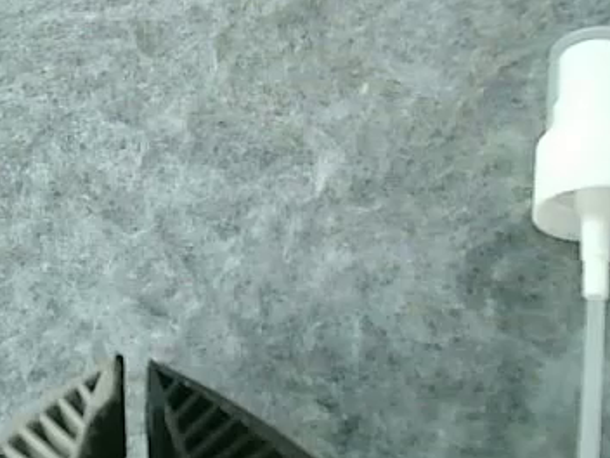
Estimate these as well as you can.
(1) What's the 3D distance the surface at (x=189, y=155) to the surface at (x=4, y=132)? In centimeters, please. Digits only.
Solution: 5.4
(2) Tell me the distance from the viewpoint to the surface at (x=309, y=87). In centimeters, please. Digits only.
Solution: 19.5
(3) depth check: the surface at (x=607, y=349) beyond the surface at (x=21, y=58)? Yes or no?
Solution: no
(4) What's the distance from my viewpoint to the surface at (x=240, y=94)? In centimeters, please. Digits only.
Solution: 19.7
